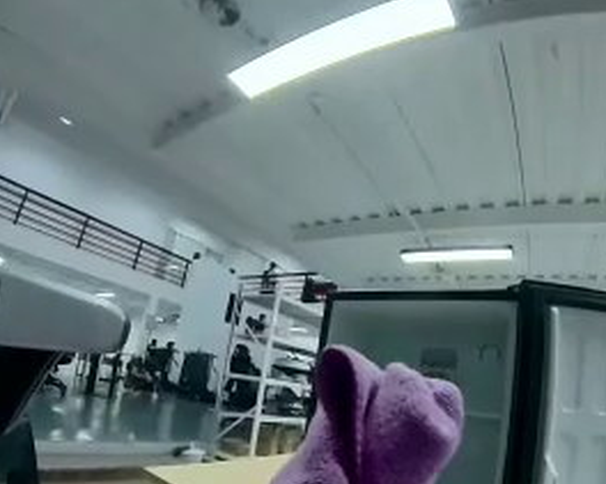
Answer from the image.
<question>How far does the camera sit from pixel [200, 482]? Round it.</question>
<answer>27 in</answer>
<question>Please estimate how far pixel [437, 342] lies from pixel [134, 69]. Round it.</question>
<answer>107 in</answer>
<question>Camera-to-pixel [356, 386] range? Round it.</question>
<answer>4 in</answer>
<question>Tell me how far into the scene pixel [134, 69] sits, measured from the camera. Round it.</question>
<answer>95 in</answer>
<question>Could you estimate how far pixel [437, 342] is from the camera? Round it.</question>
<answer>30 in</answer>
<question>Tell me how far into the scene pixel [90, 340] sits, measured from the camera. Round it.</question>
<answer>6 in</answer>
